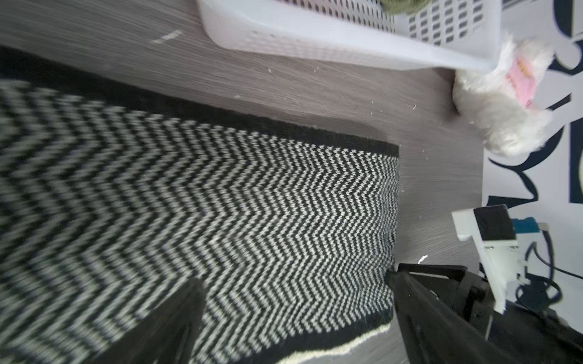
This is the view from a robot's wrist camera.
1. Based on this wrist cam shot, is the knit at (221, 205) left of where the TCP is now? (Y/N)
Y
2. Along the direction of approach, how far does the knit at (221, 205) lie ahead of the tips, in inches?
Looks like 3.2 inches.
